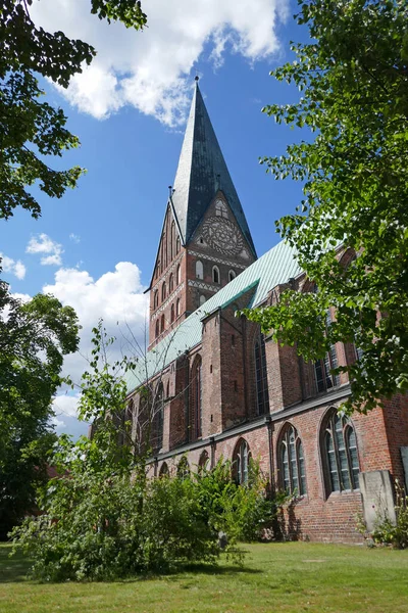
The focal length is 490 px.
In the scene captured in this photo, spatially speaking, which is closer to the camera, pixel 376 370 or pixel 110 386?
pixel 376 370

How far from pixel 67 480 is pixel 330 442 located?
30.5 feet

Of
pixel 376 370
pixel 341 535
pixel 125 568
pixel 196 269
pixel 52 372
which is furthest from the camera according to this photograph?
pixel 196 269

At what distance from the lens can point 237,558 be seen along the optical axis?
1080cm

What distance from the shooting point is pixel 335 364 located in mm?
19203

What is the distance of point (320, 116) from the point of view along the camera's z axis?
26.2ft

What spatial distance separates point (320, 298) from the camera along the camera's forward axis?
8.18 m

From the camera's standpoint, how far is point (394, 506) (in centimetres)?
1272

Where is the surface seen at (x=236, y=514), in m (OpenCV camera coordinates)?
(1.04, 6.74, 15.82)

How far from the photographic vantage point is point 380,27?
6.19 meters

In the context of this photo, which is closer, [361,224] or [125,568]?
[361,224]

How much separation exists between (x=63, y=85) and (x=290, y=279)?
17.5 metres

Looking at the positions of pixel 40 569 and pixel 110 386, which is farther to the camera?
pixel 110 386

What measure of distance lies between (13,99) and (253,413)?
20.0 meters

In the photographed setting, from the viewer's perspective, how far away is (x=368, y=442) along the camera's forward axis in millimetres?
14172

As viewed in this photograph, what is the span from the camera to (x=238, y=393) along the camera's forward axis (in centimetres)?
2473

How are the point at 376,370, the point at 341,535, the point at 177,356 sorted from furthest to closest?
the point at 177,356 → the point at 341,535 → the point at 376,370

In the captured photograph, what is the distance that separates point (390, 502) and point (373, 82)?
35.0 feet

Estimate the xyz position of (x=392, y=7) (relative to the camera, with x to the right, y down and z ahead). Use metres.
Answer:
(2.47, -3.91, 6.39)

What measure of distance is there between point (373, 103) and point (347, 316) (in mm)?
3021

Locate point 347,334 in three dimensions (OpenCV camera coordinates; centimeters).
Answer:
(219, 43, 746)

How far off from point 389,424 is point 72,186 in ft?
35.0

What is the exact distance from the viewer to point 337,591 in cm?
656
